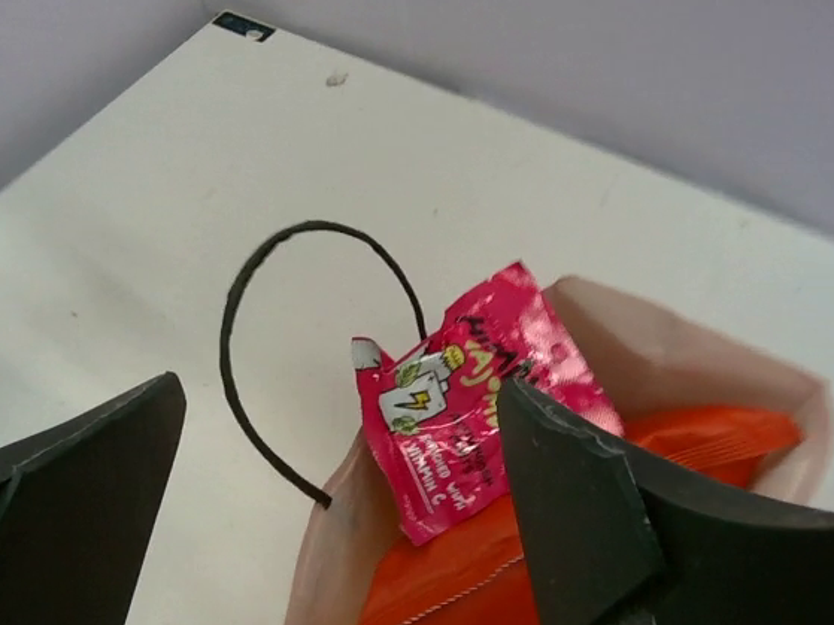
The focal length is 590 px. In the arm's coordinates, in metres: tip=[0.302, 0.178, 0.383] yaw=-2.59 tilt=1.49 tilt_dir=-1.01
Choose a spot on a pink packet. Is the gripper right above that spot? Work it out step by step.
Pink packet: at (428, 404)
Spot straight below the gripper: (382, 526)
Gap right in the picture ~ 0.023 m
Gap up in the picture ~ 0.040 m
Picture right, in the arm's axes = (cos(yaw), sin(yaw)) = (cos(-2.59), sin(-2.59)) = (-0.852, -0.524)
Picture up, in the arm's axes = (-sin(yaw), cos(yaw)) = (0.524, -0.852)
Move = gap right * picture right + gap up * picture up = 0.023 * (-0.852, -0.524) + 0.040 * (0.524, -0.852) = (0.001, -0.046) m
Target = tip + move = (0.302, 0.178) + (0.001, -0.046) = (0.303, 0.132) m
Length of the move = sqrt(0.001**2 + (-0.046)**2) = 0.046 m
Lined up (within 0.02 m)? 0.046 >= 0.02, so no
